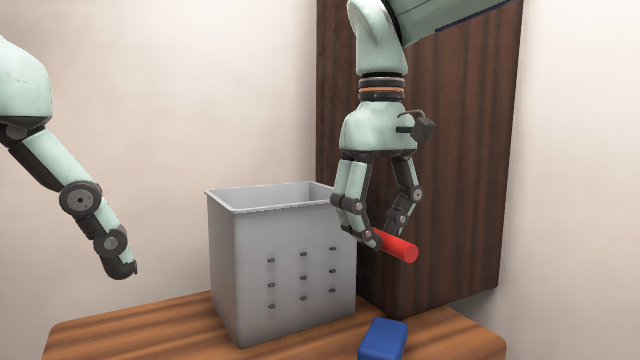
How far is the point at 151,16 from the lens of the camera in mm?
744

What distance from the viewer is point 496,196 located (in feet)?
2.32

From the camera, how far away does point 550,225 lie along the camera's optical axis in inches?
25.62

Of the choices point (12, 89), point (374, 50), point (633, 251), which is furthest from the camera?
point (633, 251)

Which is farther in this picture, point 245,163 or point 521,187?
point 245,163

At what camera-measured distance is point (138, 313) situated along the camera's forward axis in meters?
0.65

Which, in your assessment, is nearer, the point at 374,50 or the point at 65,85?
the point at 374,50

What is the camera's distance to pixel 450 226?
650 mm

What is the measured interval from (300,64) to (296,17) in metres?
0.11

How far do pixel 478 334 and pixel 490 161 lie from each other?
1.022ft

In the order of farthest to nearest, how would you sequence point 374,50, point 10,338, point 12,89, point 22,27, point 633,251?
point 10,338 > point 22,27 > point 633,251 > point 374,50 > point 12,89

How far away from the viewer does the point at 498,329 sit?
29.82 inches

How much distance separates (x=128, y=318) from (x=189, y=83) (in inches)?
19.38

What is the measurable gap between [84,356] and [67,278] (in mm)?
275

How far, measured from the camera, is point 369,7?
1.367ft

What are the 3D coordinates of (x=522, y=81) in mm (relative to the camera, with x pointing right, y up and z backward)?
(384, 187, -677)

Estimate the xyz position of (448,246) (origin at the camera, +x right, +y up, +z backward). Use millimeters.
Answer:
(236, -122, -655)

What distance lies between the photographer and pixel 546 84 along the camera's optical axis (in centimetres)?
64.0

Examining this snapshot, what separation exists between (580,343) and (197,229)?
0.80 m

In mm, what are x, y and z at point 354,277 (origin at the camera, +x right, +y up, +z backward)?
(61, -173, -633)

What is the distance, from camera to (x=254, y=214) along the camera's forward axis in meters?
0.52

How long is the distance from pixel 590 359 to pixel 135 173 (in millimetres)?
931

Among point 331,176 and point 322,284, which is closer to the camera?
point 322,284
